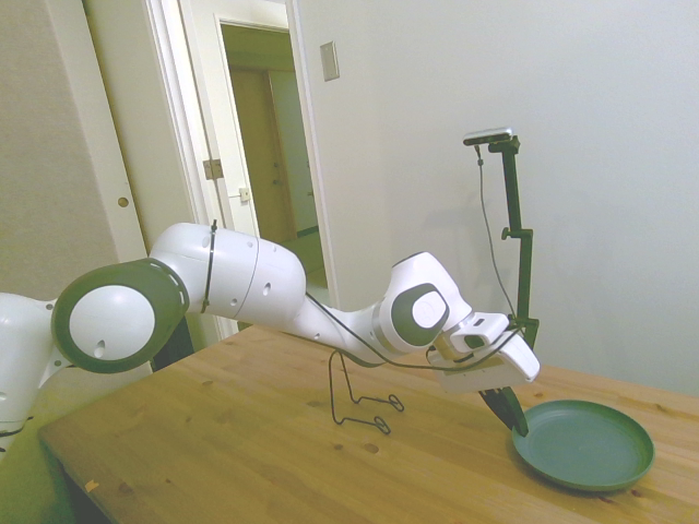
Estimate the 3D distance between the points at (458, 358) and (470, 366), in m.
0.028
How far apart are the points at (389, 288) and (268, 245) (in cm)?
22.6
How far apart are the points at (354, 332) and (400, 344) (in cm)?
9.1
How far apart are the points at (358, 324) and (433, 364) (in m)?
0.184
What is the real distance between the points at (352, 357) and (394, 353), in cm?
8.4
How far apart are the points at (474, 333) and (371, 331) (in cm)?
15.5
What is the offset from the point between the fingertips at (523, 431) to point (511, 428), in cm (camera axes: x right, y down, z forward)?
-1.9, -0.5, 0.1
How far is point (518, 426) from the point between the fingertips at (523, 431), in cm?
2.3
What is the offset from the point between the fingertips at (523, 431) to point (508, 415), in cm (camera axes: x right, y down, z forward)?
-2.8, -3.0, -0.8
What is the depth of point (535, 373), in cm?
63.0
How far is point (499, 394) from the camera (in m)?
0.698
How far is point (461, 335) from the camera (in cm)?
66.7
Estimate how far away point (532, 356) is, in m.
0.641
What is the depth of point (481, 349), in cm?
66.0
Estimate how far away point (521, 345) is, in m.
0.642
